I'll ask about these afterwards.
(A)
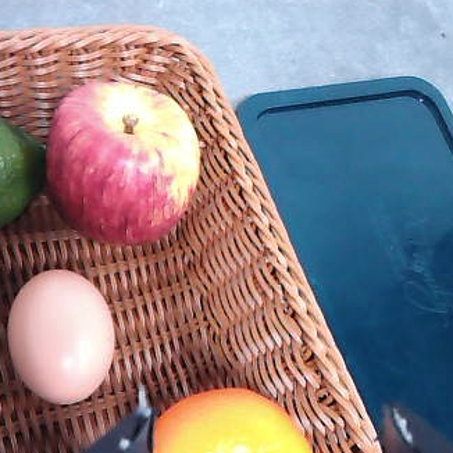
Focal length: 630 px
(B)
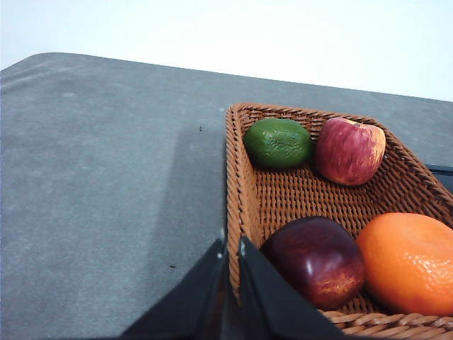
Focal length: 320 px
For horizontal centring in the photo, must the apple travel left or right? Left
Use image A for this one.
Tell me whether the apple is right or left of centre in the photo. Left
